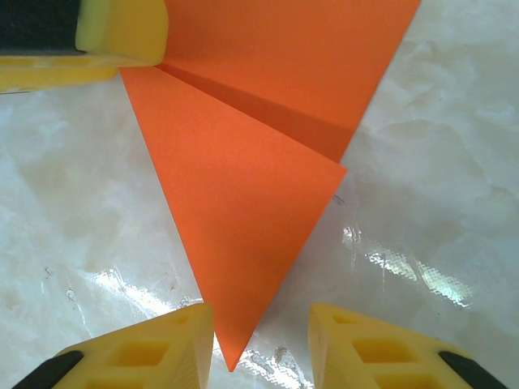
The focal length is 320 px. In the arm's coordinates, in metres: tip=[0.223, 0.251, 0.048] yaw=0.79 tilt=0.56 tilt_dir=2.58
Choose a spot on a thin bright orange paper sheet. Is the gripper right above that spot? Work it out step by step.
Thin bright orange paper sheet: at (263, 65)
Where the gripper would land: (272, 295)
Gap right in the picture ≈ -0.002 m
Gap up in the picture ≈ 0.096 m
Picture right, in the arm's axes = (cos(yaw), sin(yaw)) = (cos(0.79), sin(0.79)) = (0.704, 0.710)
Picture up, in the arm's axes = (-sin(yaw), cos(yaw)) = (-0.710, 0.704)
Move = gap right × picture right + gap up × picture up = -0.002 × (0.704, 0.710) + 0.096 × (-0.710, 0.704) = (-0.070, 0.066) m
Target = tip + move = (0.223, 0.251) + (-0.070, 0.066) = (0.153, 0.317) m
Distance to move = √((-0.070)² + 0.066²) = 0.096 m
Lined up (within 0.02 m)? 0.096 ≥ 0.02, so no
